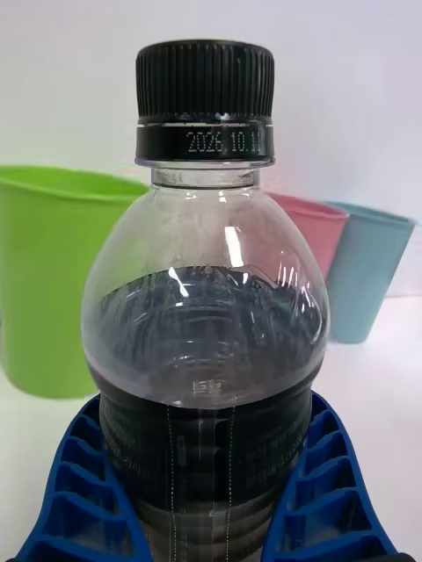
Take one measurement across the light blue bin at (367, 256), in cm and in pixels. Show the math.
Physical span ≈ 24.2 cm
Edges: (366, 338), (372, 209)
Span in the image = √((372 − 366)² + (338 − 209)²) = 129 px
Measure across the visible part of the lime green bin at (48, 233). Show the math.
Physical span ≈ 25.6 cm
Edges: (49, 396), (74, 171)
Span in the image = √((74 − 49)² + (396 − 171)²) = 226 px
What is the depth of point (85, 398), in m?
0.371
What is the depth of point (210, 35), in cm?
44.0
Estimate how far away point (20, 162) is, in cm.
40.4
